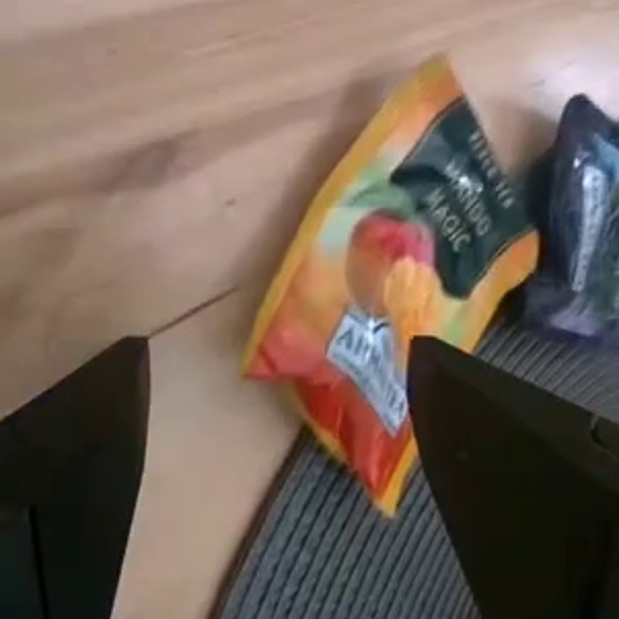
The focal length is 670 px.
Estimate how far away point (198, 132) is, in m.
0.112
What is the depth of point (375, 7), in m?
0.131
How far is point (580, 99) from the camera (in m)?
0.162
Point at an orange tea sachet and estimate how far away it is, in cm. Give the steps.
Position in the image: (414, 247)
Opposite edges: (310, 429), (482, 134)
Apparent span = √((482 − 310)² + (429 − 134)²) = 341 px
Physical span ≈ 7.3 cm
Depth = focal length × physical span ÷ apparent span = 670 × 7.3 ÷ 341 = 14.3 cm
